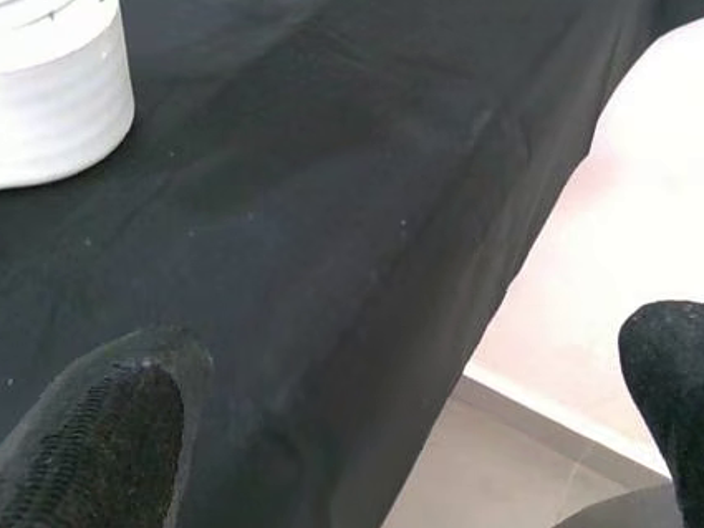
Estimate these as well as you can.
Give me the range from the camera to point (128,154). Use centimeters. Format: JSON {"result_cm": 22.7}
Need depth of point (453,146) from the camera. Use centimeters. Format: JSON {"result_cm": 25.1}
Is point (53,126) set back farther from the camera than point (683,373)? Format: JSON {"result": true}
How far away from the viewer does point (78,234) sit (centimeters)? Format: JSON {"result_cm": 20.2}
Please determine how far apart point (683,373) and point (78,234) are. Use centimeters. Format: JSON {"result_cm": 17.1}
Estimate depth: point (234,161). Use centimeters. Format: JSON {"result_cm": 23.0}
